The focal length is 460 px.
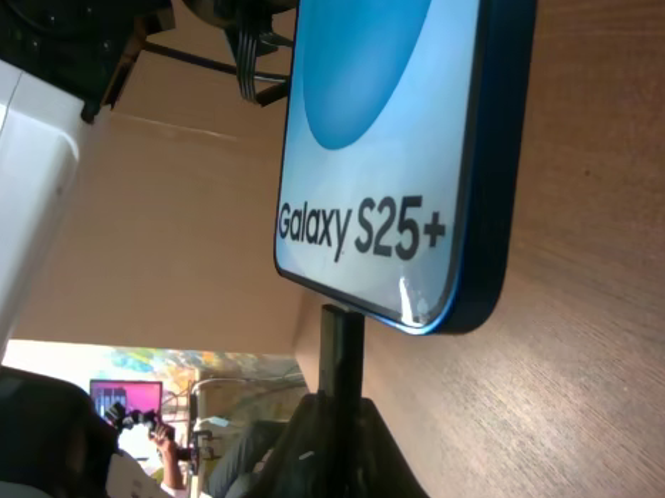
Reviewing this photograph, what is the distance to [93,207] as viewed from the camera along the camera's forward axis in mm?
742

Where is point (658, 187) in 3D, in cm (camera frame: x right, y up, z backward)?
(18.8, 3.6, -25.8)

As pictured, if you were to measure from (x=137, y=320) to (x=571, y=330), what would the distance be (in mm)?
729

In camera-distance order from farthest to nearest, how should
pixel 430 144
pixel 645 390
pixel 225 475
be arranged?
pixel 225 475 → pixel 645 390 → pixel 430 144

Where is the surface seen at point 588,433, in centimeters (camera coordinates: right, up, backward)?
(16.1, -11.6, -28.4)

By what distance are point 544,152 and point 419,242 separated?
1.078 ft

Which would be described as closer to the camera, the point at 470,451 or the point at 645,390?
the point at 645,390

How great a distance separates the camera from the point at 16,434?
0.251 meters

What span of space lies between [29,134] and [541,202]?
319mm

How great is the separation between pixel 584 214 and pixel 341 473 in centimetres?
29.0

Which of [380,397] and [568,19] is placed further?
[380,397]

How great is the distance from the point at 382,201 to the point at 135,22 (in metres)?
0.171

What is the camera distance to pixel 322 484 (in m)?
0.064

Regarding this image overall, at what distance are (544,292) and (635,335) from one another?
74mm

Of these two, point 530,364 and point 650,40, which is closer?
point 650,40

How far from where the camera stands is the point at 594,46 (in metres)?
0.310

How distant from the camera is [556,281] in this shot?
0.320 m

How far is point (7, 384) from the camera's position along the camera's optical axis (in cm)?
28.0

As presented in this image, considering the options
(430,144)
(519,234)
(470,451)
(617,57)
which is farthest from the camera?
(470,451)

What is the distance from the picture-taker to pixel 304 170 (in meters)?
0.106

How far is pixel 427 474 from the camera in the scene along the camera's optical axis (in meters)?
0.441

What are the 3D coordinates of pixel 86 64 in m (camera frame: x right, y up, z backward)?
(-0.100, 0.075, -0.189)

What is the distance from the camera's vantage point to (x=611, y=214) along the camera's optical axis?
285mm
